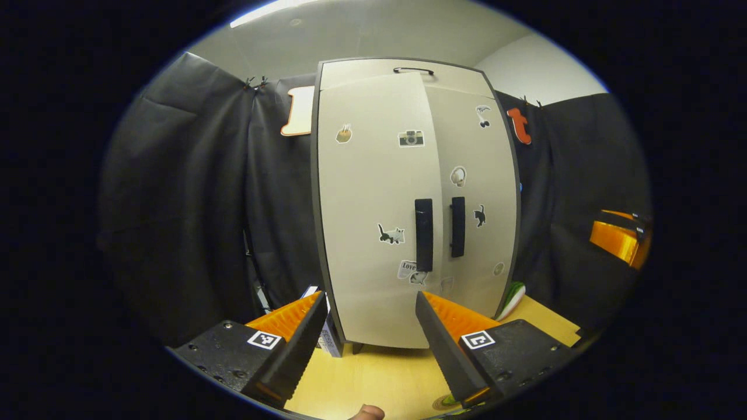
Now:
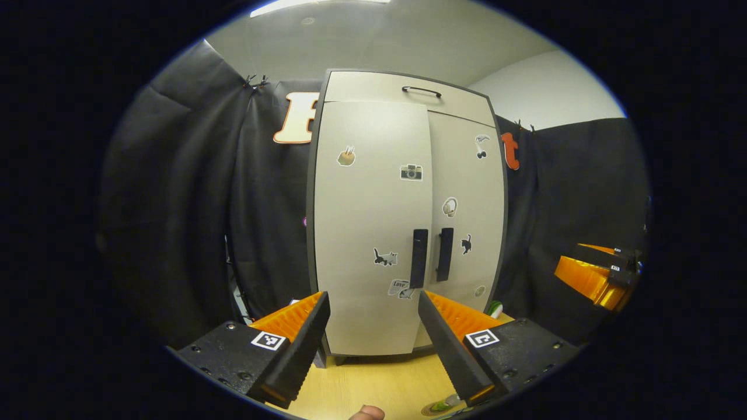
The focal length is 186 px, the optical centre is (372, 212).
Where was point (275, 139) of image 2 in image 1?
[282, 132]
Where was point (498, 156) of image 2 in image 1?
[501, 125]
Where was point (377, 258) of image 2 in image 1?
[382, 235]
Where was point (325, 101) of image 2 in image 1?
[321, 89]
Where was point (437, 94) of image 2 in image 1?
[430, 72]
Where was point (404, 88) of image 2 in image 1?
[395, 70]
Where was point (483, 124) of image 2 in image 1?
[482, 96]
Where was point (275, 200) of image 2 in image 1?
[289, 190]
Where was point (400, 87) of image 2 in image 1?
[392, 68]
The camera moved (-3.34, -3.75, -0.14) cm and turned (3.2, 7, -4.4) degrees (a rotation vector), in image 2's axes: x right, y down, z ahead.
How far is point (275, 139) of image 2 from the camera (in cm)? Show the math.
In image 1: (282, 132)
Lens distortion: too large to triangulate
Estimated depth ≈ 63.3 cm
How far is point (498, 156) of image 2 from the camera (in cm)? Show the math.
In image 1: (501, 125)
Lens distortion: too large to triangulate
Estimated depth ≈ 41.7 cm
